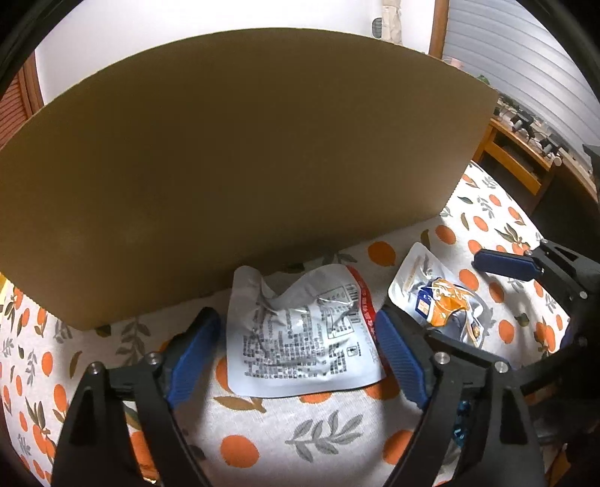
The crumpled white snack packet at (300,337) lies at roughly 4.0 in from the camera.
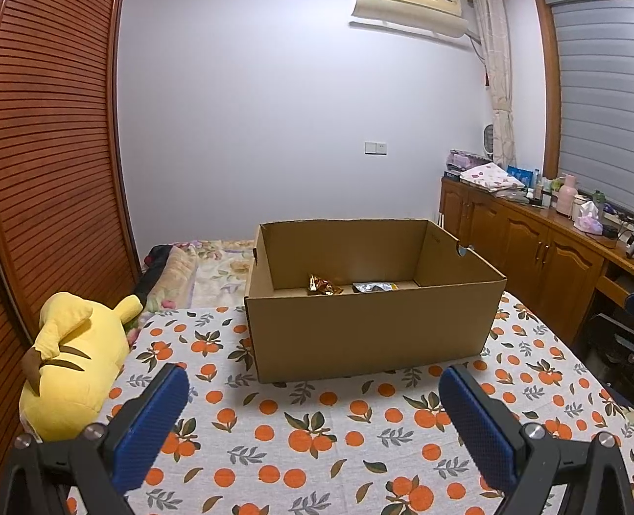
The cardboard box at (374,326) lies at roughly 12.2 in from the camera.
